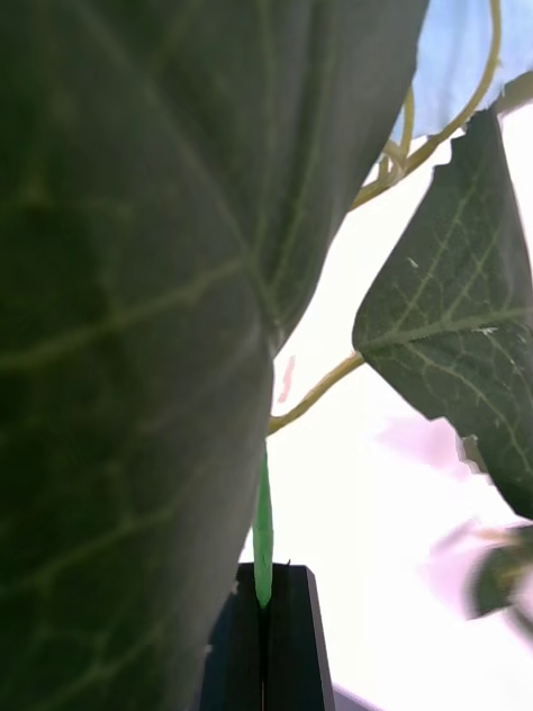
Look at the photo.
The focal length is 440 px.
Give the 3D distance separating the spot at (482, 600) and the spot at (292, 380). Round it.
20 cm
Please verify whether the lens is less than 20 cm from the spot at (404, 191). True or false?
False
Depth to the spot at (448, 569), please. Round it.
31 cm
